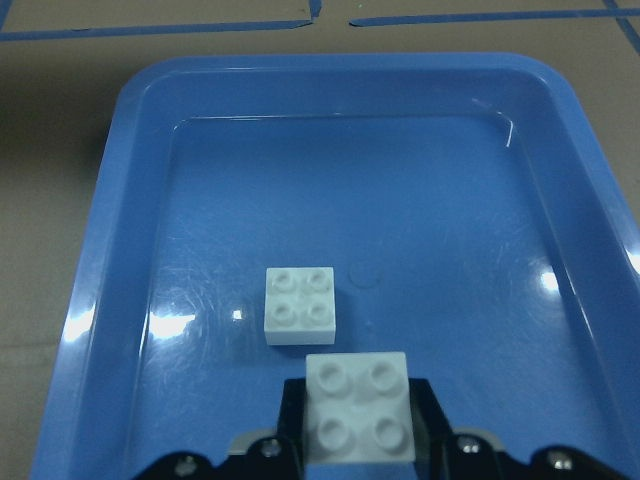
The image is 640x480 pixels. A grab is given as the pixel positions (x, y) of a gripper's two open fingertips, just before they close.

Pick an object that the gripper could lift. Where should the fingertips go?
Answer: [[243, 313], [354, 310]]

